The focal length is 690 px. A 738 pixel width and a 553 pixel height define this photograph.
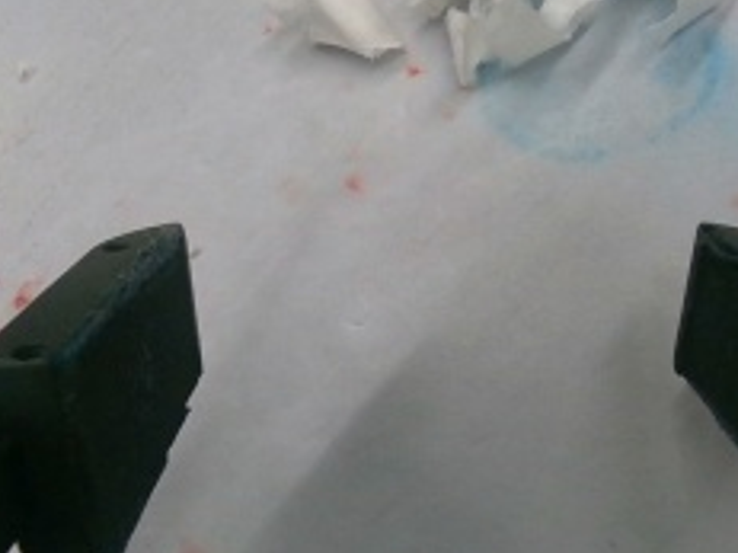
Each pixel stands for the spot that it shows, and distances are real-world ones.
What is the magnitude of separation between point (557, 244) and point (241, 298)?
2.36 inches

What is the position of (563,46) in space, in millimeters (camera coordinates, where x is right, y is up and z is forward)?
(39, 45, 137)

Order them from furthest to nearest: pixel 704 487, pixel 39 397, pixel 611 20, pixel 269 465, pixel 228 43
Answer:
pixel 228 43 → pixel 611 20 → pixel 269 465 → pixel 704 487 → pixel 39 397

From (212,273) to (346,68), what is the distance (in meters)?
0.05

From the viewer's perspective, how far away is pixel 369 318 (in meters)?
0.12

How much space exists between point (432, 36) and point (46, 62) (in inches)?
4.18

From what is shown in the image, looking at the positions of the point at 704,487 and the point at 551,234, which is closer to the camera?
the point at 704,487

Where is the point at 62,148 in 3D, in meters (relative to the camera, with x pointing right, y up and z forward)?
(-0.073, 0.030, 0.171)

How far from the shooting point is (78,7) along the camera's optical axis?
0.641 feet

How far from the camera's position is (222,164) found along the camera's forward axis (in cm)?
15.2

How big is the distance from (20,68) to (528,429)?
165mm

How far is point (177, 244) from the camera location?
87 mm

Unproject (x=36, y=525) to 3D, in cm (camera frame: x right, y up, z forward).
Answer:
(-3.2, -2.4, 6.6)

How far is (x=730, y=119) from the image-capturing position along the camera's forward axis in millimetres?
120

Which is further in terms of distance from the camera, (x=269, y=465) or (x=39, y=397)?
(x=269, y=465)

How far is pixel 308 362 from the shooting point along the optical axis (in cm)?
12.4

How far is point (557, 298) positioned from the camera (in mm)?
114

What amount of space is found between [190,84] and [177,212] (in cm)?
3.6

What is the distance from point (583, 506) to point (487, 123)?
0.242 ft

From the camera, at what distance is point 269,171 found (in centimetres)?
14.7

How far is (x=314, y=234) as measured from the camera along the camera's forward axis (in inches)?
5.34

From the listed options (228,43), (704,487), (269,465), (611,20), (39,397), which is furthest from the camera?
(228,43)

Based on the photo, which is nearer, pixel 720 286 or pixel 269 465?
pixel 720 286
